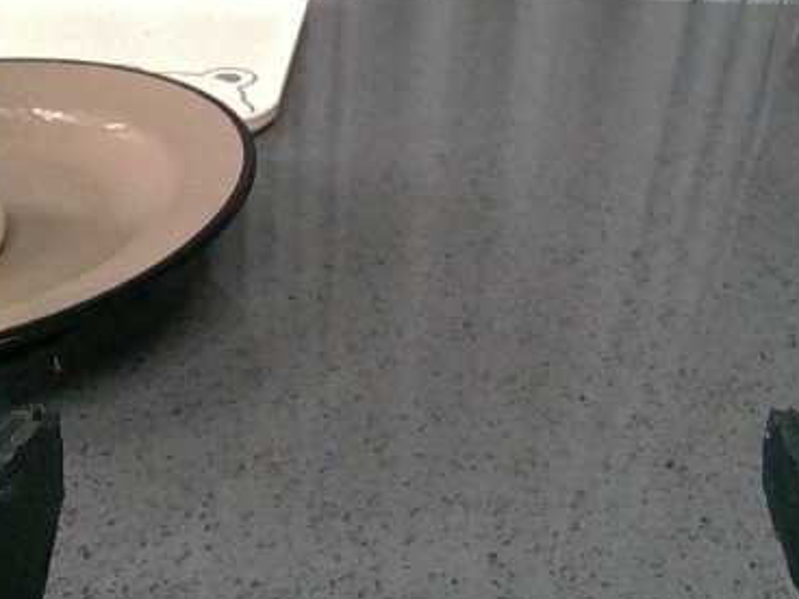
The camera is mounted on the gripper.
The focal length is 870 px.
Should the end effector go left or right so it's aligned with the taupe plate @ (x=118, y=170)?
Left

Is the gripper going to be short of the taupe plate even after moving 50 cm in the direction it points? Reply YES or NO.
NO

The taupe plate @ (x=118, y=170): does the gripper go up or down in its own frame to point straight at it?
Down

